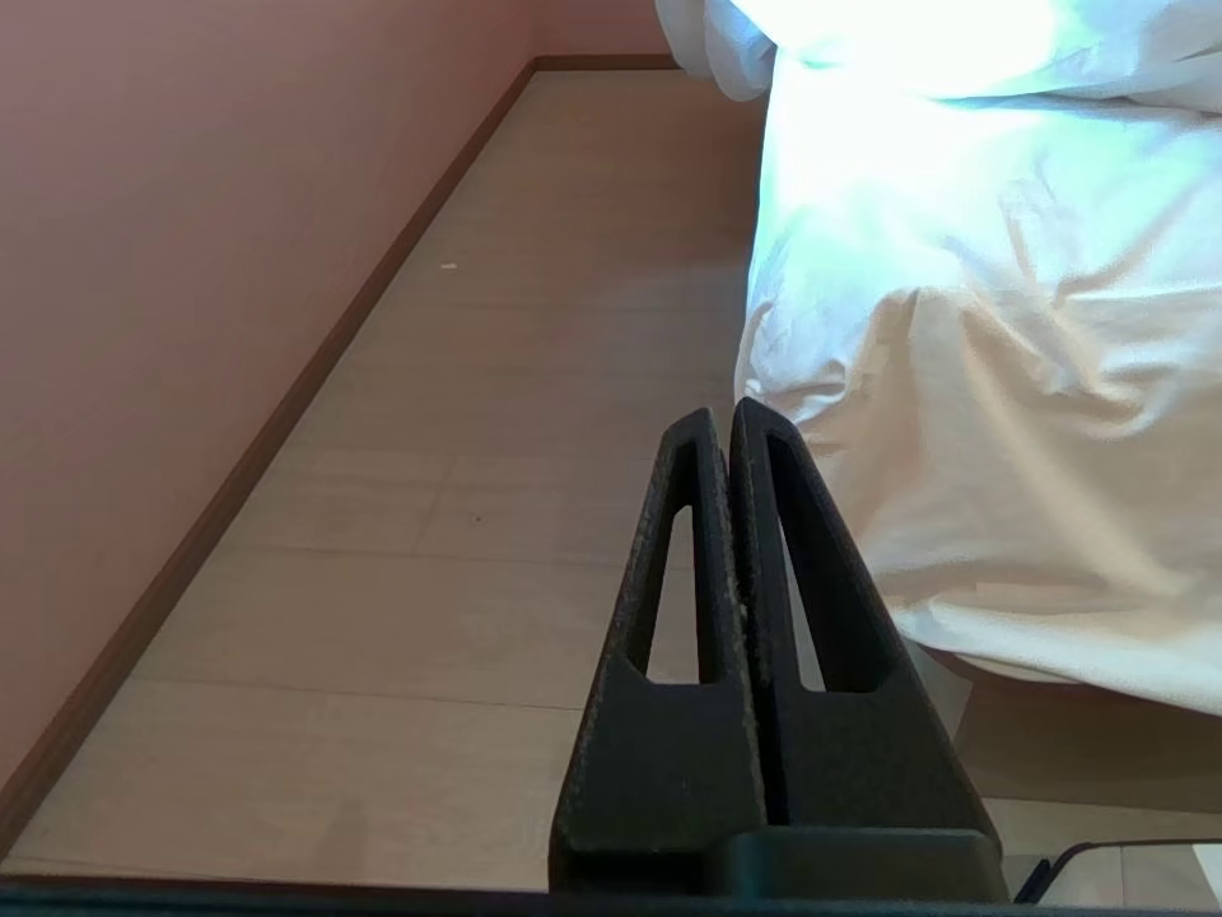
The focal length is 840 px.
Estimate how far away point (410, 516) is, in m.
1.064
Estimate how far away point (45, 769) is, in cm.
78.7
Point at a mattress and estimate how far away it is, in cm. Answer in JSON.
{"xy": [1105, 335], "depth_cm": 42.1}
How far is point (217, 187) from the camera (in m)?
1.030
